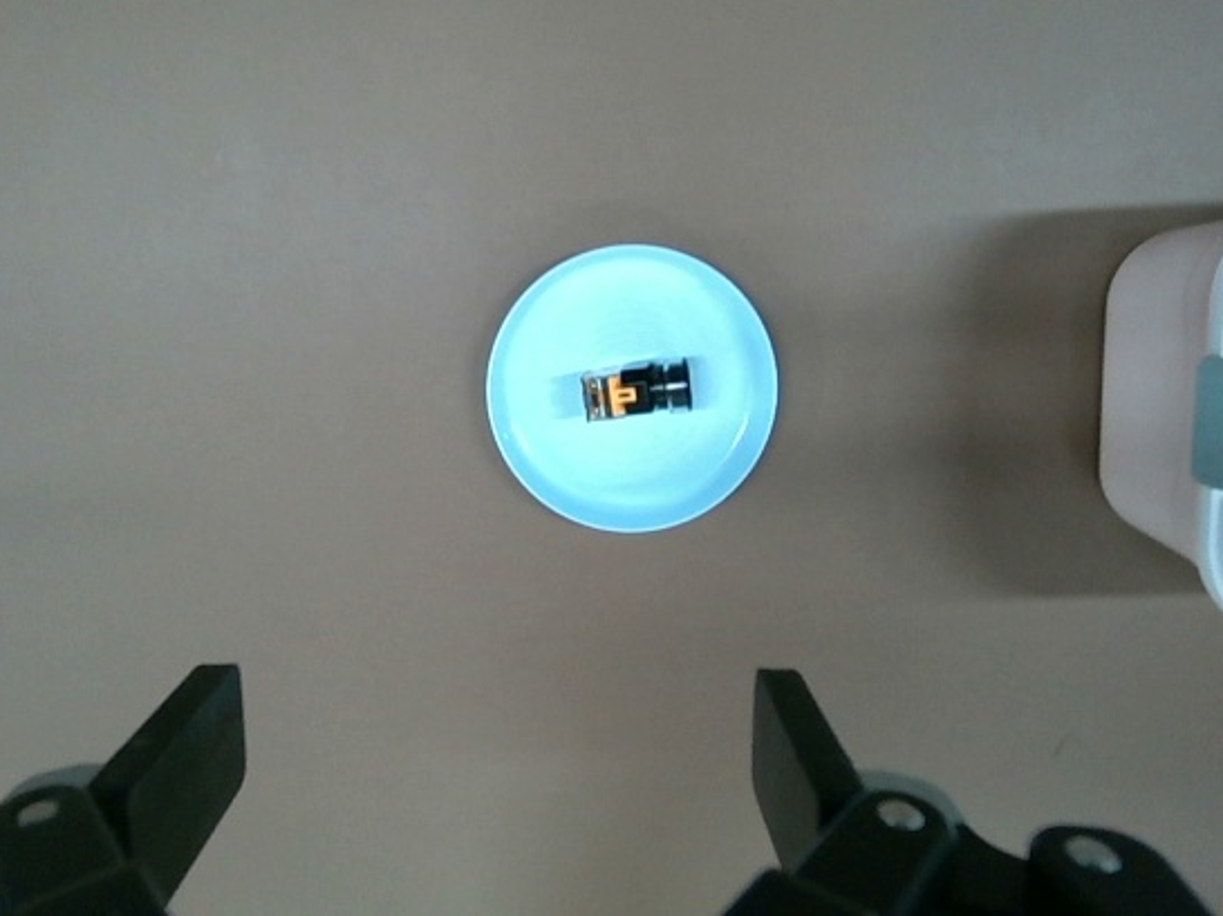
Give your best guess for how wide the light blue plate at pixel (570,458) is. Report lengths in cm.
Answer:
18.6 cm.
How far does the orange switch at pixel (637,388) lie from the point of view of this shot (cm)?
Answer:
53.3 cm.
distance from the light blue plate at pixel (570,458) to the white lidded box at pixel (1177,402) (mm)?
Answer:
348 mm.
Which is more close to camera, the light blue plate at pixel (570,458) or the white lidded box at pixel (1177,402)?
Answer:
The white lidded box.
